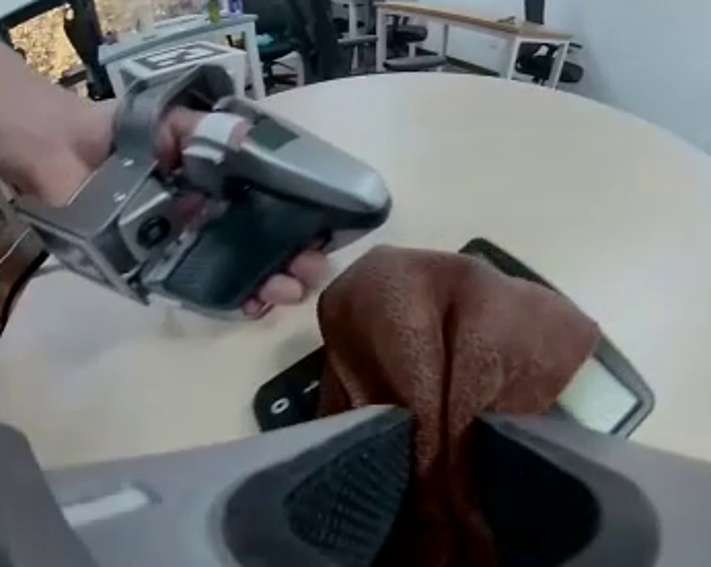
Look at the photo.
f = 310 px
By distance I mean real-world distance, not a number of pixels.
Prompt: Give me the direct distance from pixel <296, 101> to pixel <502, 198>. Roughly is fine.
Response: 13 in

Prompt: Pixel <699, 356> and pixel <627, 128>: which one is nearer to the camera?
Response: pixel <699, 356>

Prompt: From this vantage point, how far off is pixel <296, 101>? Roughly is fine.
Response: 17 in

Prompt: I'd like the distance from the camera to pixel <479, 62>. Roughly is fine.
Response: 107 in

Prompt: Which is nearer in depth, pixel <502, 198> or pixel <414, 42>?
Response: pixel <502, 198>

Prompt: Can you tell how far pixel <693, 379> is from the camera? Roughly is fine.
Response: 5 in

